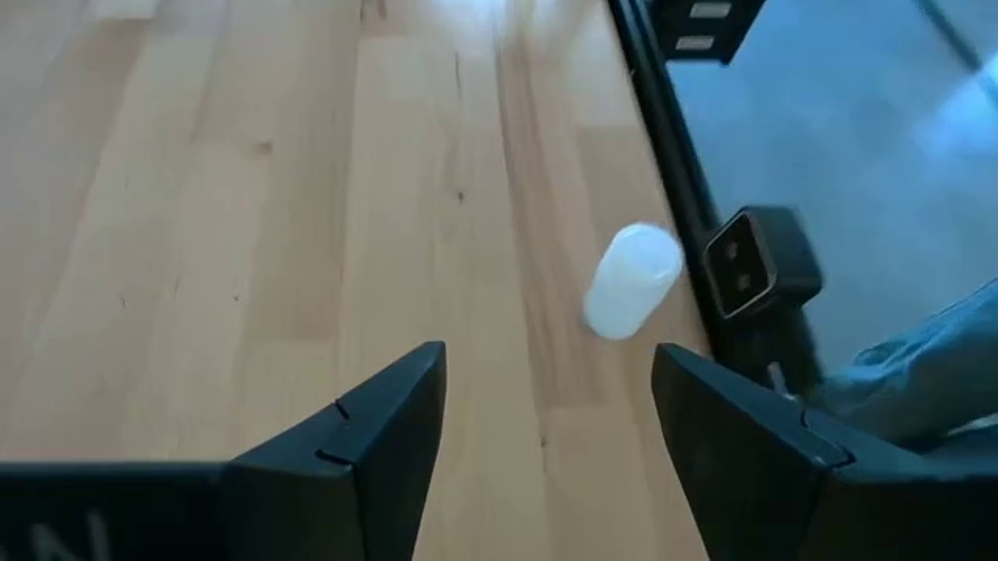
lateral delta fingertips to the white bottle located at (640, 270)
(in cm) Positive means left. -4.7
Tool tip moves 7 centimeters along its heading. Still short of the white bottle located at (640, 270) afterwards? Yes.
